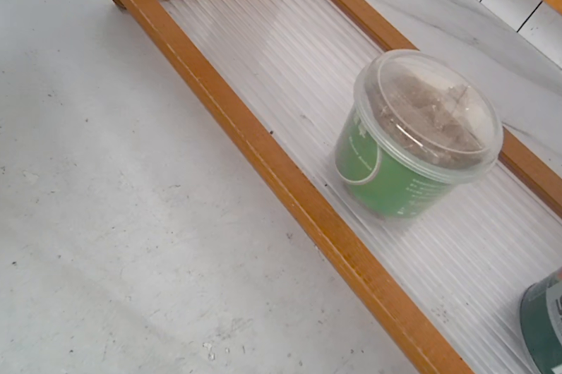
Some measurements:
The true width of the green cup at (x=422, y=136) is 7 cm.
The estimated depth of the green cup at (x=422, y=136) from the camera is 23 cm.
